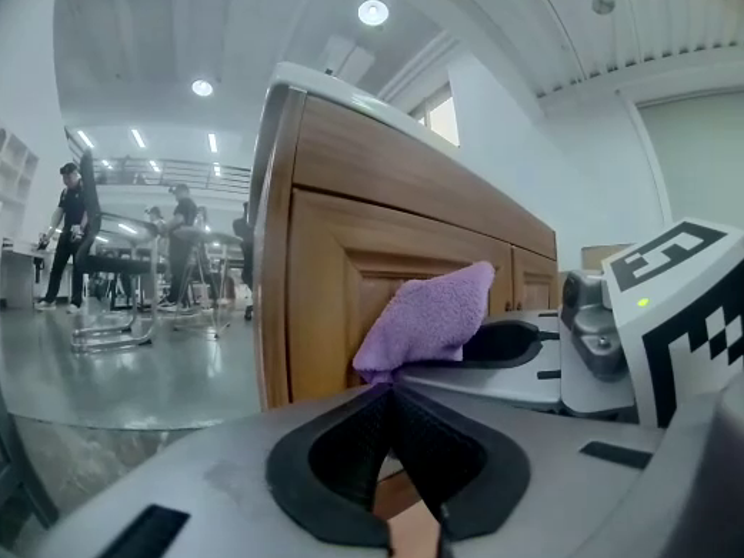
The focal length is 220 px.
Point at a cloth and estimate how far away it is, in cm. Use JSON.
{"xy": [429, 320], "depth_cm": 11.9}
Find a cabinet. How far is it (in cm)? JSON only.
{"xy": [337, 259], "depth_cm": 13.0}
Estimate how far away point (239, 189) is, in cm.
466.8
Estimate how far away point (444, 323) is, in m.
0.117
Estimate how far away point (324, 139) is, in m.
0.123
